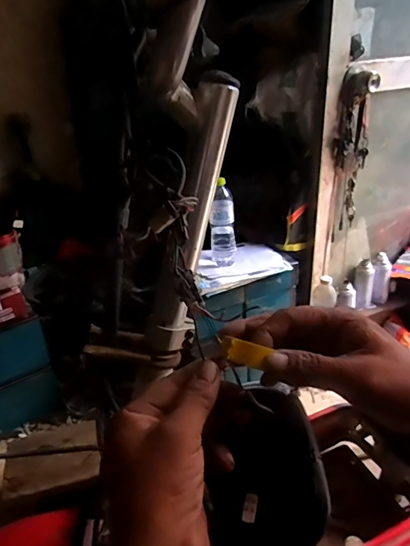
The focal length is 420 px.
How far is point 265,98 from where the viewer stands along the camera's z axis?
4.336ft

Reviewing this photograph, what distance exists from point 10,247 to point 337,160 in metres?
0.842

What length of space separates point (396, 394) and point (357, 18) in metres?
0.996

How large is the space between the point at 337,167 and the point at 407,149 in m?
0.347

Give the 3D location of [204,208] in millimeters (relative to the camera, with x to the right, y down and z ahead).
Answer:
(0, -59, 385)

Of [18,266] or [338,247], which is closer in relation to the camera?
[18,266]

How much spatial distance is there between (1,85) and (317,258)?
3.779 feet

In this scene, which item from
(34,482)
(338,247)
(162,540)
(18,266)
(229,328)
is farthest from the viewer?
(338,247)

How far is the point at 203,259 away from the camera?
3.723ft

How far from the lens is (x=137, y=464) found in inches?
10.14

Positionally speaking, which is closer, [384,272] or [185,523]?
[185,523]

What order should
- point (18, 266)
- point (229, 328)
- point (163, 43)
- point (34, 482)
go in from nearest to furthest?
point (163, 43)
point (229, 328)
point (34, 482)
point (18, 266)

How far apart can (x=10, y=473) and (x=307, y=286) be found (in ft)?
2.948

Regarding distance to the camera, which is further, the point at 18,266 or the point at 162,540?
the point at 18,266

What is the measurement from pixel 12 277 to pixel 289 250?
0.726 meters

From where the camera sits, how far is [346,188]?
1.148m

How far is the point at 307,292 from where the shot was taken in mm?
1263

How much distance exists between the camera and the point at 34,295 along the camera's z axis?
1.324 metres

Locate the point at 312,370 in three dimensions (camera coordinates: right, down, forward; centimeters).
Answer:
(7.6, 6.9, 29.8)

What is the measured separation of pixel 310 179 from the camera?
3.681 feet

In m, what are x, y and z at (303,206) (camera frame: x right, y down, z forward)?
(0.269, -0.181, 1.147)

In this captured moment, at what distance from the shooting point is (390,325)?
1.406 metres

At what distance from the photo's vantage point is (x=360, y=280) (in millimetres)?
1298
